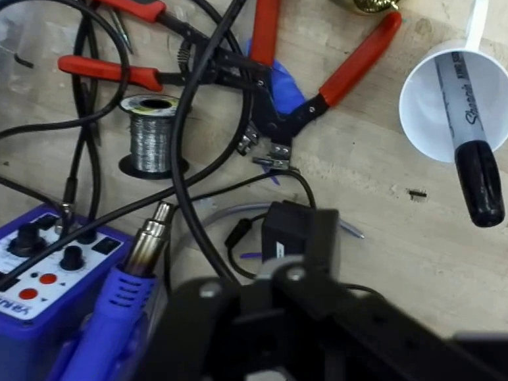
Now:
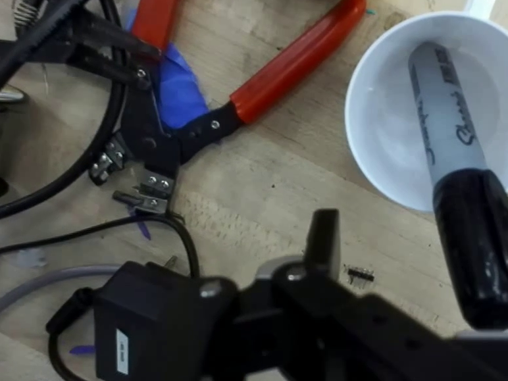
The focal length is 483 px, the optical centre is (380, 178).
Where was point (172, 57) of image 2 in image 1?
[277, 68]
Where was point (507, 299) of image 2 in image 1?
[494, 212]
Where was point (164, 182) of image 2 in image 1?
[285, 149]
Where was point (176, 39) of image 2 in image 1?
[277, 55]
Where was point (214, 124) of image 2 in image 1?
[311, 109]
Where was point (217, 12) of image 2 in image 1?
[301, 33]
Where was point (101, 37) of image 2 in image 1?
[232, 64]
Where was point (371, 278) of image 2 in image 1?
[425, 195]
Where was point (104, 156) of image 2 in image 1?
[244, 137]
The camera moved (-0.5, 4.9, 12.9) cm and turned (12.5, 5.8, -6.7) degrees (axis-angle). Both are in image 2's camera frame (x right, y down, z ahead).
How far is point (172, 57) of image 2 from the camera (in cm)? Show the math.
Match in image 1: (277, 68)
Lens distortion: small
Without the rotation = (277, 68) rotated by (-12.5, -5.8, 6.7) degrees = (236, 160)
Parallax in y = 160 - 57 = 103 px
Pixels from centre = 160 - 178 = -18 px
Depth = (focal length × move down - pixels from centre × move ahead) / parallax = (483 × 4.9 - (-18) × 12.9) / 103 = (2366.7 - (-232.2)) / 103 = 2598.9 / 103 = 25.2 cm
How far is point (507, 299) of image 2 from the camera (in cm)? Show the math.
Match in image 1: (494, 212)
Lens distortion: small
Without the rotation = (494, 212) rotated by (-12.5, -5.8, 6.7) degrees = (436, 330)
Parallax in x = 436 - 507 = -71 px
Pixels from centre = 436 - 380 = 56 px
Depth = (focal length × move right - pixels from centre × move ahead) / parallax = (483 × (-0.5) - 56 × 12.9) / (-71) = (-241.5 - 722.4) / (-71) = -963.9 / (-71) = 13.6 cm
